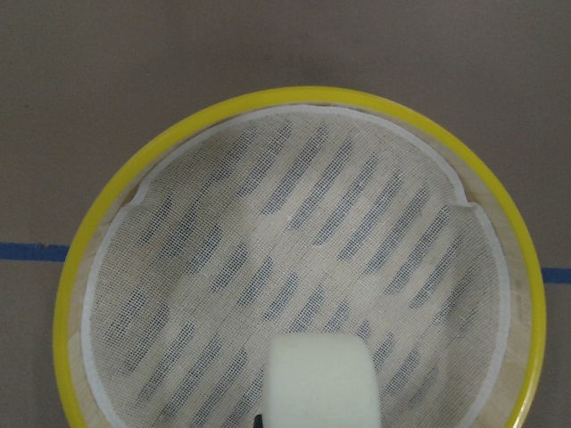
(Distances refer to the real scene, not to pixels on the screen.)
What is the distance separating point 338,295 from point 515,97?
155mm

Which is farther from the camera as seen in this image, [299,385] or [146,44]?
[146,44]

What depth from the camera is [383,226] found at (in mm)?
221

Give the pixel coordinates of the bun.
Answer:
[320, 378]

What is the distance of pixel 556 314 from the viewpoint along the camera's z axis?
0.828 feet

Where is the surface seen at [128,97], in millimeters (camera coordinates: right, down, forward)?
(-86, -65, 226)

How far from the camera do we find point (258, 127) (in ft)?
0.656

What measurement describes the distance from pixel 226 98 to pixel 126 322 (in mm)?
129

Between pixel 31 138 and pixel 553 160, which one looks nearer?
pixel 31 138

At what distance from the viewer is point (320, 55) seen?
0.232 m

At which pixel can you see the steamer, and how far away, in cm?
[294,94], 17.3 cm

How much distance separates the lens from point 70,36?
22.1cm

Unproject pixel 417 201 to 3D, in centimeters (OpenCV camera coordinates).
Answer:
(7.0, -0.7, 21.9)

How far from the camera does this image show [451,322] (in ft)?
0.746

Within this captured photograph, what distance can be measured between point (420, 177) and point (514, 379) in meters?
0.113

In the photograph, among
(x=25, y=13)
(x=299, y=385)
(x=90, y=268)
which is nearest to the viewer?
(x=299, y=385)

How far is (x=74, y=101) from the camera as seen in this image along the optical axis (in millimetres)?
225

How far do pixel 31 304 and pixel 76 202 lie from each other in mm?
64

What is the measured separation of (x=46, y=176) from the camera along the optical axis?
0.228 meters
